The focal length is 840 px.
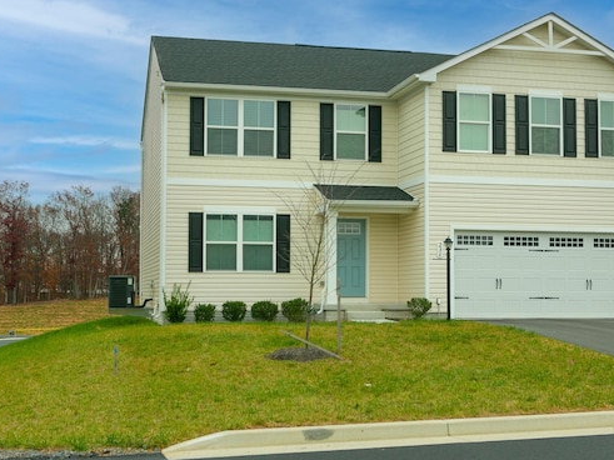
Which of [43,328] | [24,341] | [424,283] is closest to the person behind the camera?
[424,283]

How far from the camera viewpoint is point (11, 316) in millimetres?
47423

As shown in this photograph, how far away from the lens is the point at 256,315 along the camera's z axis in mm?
21194

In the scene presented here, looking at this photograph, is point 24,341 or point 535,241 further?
point 24,341

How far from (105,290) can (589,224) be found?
139 feet

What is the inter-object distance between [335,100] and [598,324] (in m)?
8.92

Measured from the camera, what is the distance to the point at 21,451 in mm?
9340

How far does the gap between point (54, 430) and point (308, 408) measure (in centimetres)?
316

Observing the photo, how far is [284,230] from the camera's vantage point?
21938 mm

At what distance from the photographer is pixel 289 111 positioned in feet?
73.7

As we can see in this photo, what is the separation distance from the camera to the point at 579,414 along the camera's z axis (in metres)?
10.7

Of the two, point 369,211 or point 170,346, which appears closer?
point 170,346

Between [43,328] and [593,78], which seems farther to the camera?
[43,328]

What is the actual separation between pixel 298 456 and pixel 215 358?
555cm

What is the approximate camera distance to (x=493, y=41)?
70.0 ft

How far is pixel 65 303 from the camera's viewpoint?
50.6m

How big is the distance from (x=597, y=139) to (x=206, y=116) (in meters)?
10.3

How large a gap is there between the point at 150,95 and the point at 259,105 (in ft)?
19.4

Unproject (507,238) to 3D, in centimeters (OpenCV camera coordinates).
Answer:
(517, 21, 2162)

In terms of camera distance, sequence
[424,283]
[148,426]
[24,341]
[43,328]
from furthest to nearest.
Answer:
[43,328]
[24,341]
[424,283]
[148,426]

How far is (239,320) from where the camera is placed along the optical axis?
21.1m

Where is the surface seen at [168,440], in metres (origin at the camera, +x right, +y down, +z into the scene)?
(-1.58, 2.40, 9.62)

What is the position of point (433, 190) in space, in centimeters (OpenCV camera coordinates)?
(317, -99, 2102)
